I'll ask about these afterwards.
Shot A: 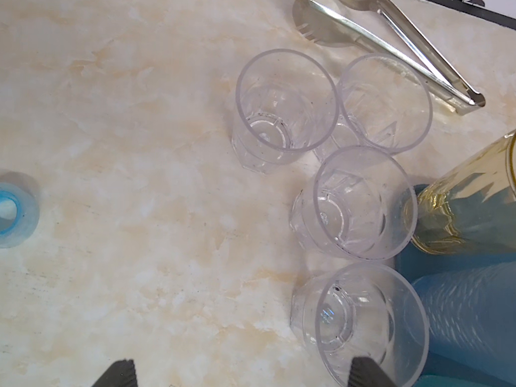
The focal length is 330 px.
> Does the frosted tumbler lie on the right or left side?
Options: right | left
right
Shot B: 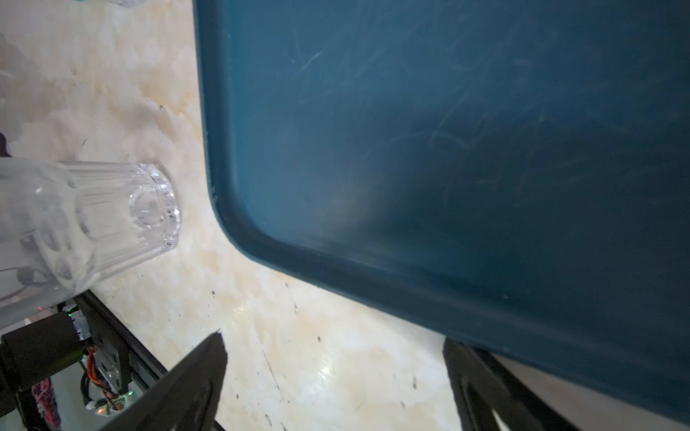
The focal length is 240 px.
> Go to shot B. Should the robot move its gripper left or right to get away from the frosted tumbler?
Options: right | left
right
